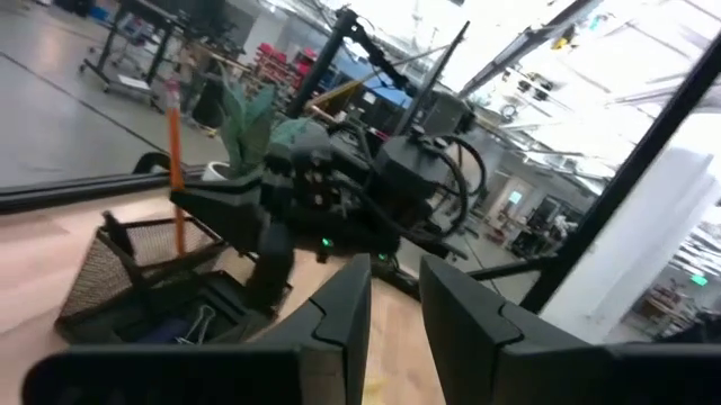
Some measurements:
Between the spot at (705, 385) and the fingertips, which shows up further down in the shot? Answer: the spot at (705, 385)
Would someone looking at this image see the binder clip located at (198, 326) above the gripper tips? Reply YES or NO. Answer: NO
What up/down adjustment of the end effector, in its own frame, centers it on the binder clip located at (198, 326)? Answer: 0.182 m down
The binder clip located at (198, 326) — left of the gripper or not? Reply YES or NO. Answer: YES
